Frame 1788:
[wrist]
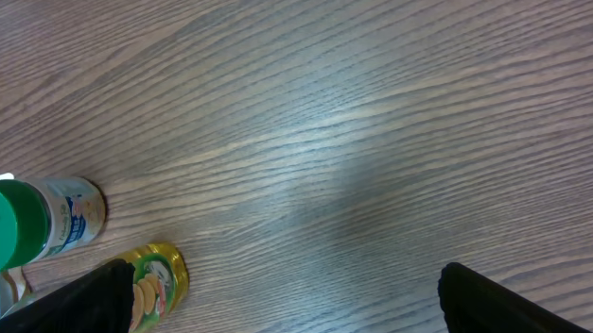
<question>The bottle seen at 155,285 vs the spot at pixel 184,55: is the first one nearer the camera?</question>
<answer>Yes.</answer>
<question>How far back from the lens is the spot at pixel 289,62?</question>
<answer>263 mm.</answer>
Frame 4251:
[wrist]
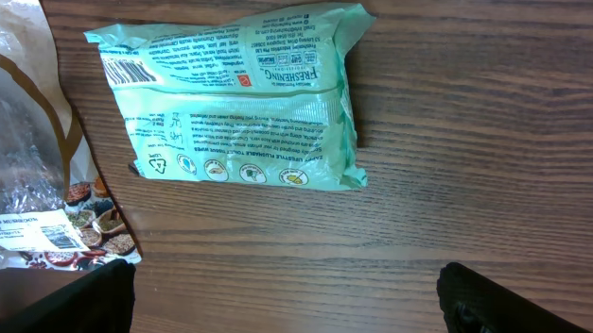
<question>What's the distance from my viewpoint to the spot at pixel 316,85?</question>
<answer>107 mm.</answer>
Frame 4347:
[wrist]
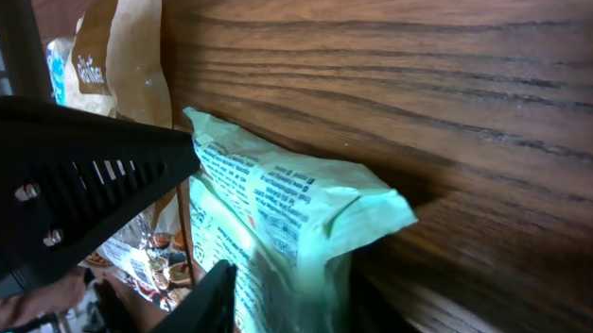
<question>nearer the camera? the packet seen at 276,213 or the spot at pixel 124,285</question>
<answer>The packet seen at 276,213.</answer>
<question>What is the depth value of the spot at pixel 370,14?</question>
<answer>86 mm.</answer>
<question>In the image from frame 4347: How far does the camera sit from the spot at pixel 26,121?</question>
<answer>107 mm.</answer>
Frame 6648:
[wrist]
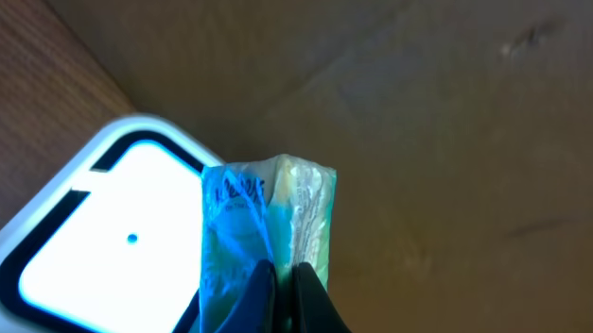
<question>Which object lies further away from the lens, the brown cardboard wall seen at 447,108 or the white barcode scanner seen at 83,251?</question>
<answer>The brown cardboard wall.</answer>
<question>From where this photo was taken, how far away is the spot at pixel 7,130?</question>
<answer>168 mm.</answer>
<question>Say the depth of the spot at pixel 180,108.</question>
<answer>233 mm.</answer>
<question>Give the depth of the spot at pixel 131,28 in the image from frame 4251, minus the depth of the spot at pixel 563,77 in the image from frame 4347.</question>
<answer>70 mm.</answer>
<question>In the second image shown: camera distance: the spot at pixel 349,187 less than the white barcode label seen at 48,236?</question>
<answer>Yes.</answer>
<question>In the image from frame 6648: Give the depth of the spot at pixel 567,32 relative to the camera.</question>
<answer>120 mm.</answer>
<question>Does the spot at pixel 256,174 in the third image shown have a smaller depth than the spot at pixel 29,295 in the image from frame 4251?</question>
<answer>Yes.</answer>
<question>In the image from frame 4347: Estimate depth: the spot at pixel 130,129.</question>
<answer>128 mm.</answer>
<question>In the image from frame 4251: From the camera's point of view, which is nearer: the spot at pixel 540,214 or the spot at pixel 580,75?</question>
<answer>The spot at pixel 580,75.</answer>
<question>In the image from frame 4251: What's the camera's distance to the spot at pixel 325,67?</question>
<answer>104 mm.</answer>
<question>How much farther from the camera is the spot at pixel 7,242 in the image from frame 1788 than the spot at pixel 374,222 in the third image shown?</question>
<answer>133 mm.</answer>
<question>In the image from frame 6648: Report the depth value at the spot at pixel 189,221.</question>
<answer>131 mm.</answer>
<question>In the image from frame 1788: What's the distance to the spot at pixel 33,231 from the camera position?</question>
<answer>215 mm.</answer>
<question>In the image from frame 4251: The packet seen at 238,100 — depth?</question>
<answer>124 mm.</answer>
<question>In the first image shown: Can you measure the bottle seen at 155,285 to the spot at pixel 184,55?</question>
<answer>198 mm.</answer>
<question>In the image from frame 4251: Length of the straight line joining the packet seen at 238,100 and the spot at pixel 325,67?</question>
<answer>40 mm.</answer>
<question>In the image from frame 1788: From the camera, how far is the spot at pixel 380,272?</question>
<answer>257 mm.</answer>
